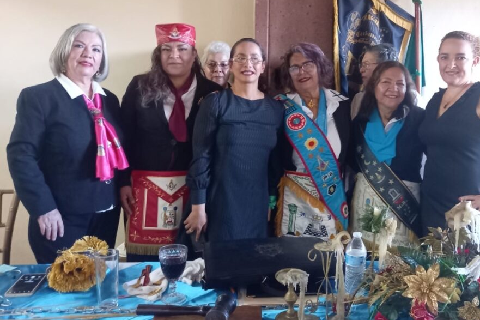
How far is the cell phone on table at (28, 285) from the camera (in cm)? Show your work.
Edges: (4, 296), (46, 274)
Real size ≈ 11.3 cm
Apparent size = sqrt((46 - 4)^2 + (296 - 274)^2) = 47 px
Focal length ≈ 410 px
Depth = focal length * real size / apparent size = 410 * 11.3 / 47 = 98.6 cm
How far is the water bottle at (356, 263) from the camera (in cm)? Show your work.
Edges: (357, 231), (352, 295)
Real size ≈ 14.9 cm
Apparent size = sqrt((357 - 352)^2 + (295 - 231)^2) = 64 px
Depth = focal length * real size / apparent size = 410 * 14.9 / 64 = 95.5 cm
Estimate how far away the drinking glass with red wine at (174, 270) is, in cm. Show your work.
Edges: (172, 244), (172, 304)
Real size ≈ 14.2 cm
Apparent size = 304 - 244 = 60 px
Depth = focal length * real size / apparent size = 410 * 14.2 / 60 = 97.0 cm
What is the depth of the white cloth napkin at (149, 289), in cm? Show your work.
Edges: (128, 295), (165, 278)
Real size ≈ 9.8 cm
Apparent size = sqrt((165 - 128)^2 + (295 - 278)^2) = 41 px
Depth = focal length * real size / apparent size = 410 * 9.8 / 41 = 98.0 cm
